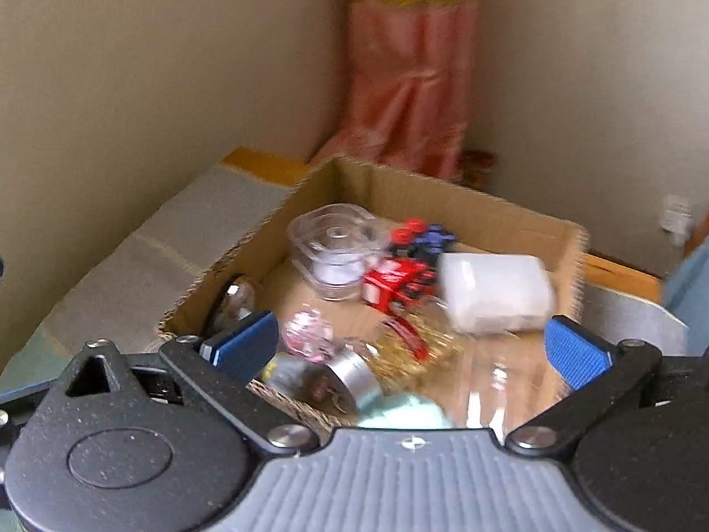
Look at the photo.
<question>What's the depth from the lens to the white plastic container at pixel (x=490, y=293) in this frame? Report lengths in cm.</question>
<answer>31.8 centimetres.</answer>
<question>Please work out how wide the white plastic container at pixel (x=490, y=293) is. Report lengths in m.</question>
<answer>I'd say 0.065 metres.</answer>
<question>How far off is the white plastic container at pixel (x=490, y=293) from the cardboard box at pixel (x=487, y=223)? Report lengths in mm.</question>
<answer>That's roughly 97 millimetres.</answer>
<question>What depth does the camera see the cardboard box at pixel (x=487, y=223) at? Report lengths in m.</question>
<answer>Somewhere near 0.397 metres.</answer>
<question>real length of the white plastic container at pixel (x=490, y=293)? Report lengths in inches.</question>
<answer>I'd put the white plastic container at pixel (x=490, y=293) at 3.6 inches.</answer>
